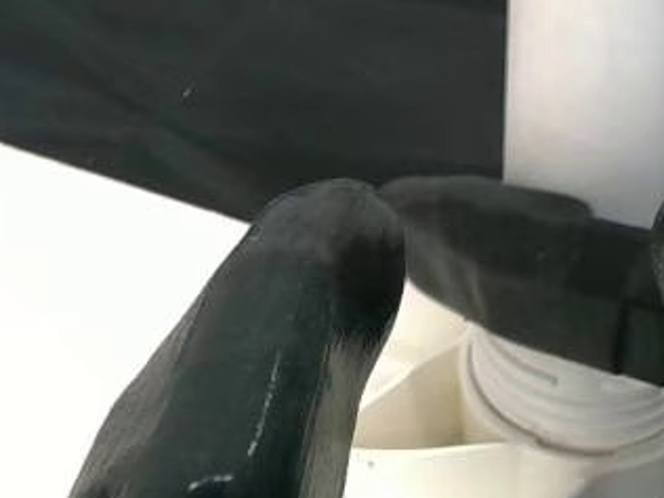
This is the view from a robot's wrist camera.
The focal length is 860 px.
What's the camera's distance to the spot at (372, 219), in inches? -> About 3.6 in.
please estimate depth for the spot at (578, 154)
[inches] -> Roughly 5.4 in from the viewpoint.
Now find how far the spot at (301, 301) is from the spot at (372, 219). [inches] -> 0.9 in or so.
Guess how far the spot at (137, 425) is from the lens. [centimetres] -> I'd say 6.5 cm.
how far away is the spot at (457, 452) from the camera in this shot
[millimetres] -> The camera is 183 mm from the spot at (457, 452).
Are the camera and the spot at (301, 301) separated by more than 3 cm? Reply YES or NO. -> YES
